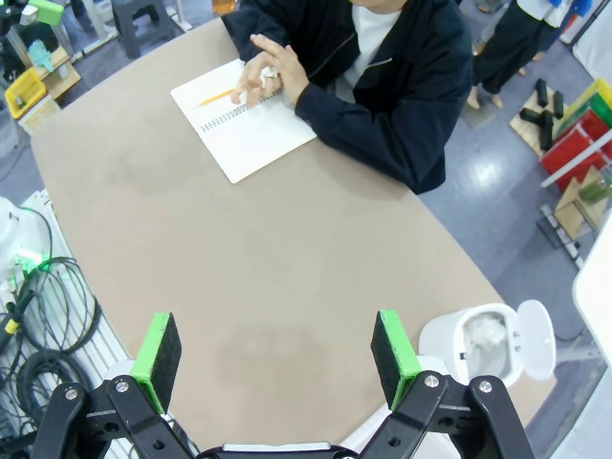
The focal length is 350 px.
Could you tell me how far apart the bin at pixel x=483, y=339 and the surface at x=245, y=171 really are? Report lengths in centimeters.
That's roughly 51.4 cm.
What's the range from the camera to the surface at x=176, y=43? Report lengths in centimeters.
It's 73.3 cm away.
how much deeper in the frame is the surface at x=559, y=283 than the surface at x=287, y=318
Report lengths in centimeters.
Approximately 104.2 cm.
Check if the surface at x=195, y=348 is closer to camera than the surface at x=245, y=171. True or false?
True.
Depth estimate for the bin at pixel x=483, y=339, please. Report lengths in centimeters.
Approximately 50.1 cm.
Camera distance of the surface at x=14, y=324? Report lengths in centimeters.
Close to 56.6 cm.
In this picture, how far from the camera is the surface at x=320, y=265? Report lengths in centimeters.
Roughly 59.7 cm from the viewpoint.
